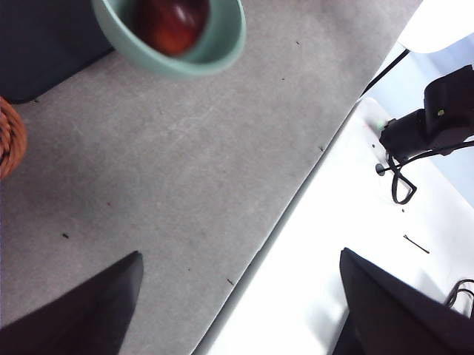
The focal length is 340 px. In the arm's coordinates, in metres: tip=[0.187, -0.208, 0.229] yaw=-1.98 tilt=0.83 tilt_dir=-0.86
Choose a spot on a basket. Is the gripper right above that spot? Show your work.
Basket: pixel (12, 127)
Spot straight below the gripper: (143, 289)
Offset right in the image ≈ -0.111 m
Offset up in the image ≈ 0.099 m
Image right, in the arm's axes = (cos(yaw), sin(yaw)) = (cos(-1.98), sin(-1.98)) = (-0.398, -0.917)
Image up, in the arm's axes = (-sin(yaw), cos(yaw)) = (0.917, -0.398)
Move = offset right × image right + offset up × image up = -0.111 × (-0.398, -0.917) + 0.099 × (0.917, -0.398) = (0.135, 0.062) m
Goal = tip + move = (0.187, -0.208) + (0.135, 0.062) = (0.322, -0.146) m
Length of the move = √(0.135² + 0.062²) = 0.149 m
Lined up (within 0.02 m)? 0.149 ≥ 0.02, so no
